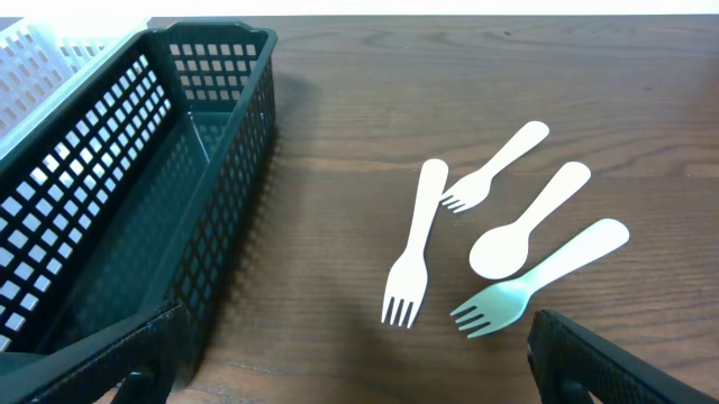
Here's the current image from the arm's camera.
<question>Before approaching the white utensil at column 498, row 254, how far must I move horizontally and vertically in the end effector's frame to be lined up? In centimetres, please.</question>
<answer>9.9 cm to the right / 6.9 cm down</answer>
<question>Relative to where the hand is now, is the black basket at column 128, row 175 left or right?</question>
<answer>Left</answer>
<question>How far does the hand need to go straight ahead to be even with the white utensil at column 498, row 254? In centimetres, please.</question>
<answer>14.6 cm</answer>
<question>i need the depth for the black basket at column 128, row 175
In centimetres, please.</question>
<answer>29.5 cm</answer>
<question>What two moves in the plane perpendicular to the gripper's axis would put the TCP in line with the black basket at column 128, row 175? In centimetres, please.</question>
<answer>18.7 cm to the left / 3.3 cm down</answer>
